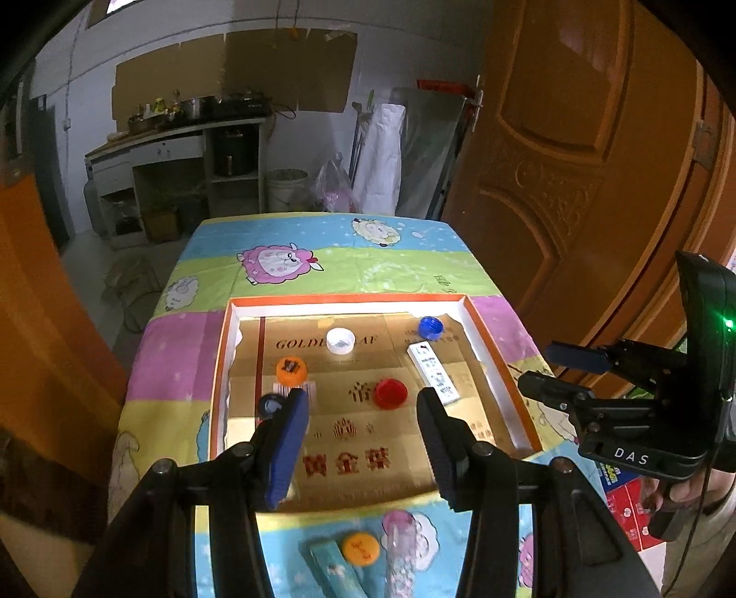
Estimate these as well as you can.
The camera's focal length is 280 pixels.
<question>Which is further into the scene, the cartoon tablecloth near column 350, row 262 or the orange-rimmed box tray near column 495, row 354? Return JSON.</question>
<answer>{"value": "cartoon tablecloth"}</answer>
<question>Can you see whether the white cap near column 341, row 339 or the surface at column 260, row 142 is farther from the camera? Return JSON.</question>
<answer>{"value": "surface at column 260, row 142"}</answer>
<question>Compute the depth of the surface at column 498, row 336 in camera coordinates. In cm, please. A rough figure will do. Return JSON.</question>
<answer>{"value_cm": 37}</answer>
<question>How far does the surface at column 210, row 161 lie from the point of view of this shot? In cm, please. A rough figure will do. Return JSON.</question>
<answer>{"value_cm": 124}</answer>
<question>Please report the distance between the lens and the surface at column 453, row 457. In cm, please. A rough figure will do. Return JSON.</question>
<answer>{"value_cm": 8}</answer>
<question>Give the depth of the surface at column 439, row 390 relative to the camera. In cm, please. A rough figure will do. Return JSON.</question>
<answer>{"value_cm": 27}</answer>
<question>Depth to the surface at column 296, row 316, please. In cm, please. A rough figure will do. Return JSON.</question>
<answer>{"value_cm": 33}</answer>
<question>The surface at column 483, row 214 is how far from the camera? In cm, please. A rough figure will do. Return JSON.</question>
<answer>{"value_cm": 86}</answer>
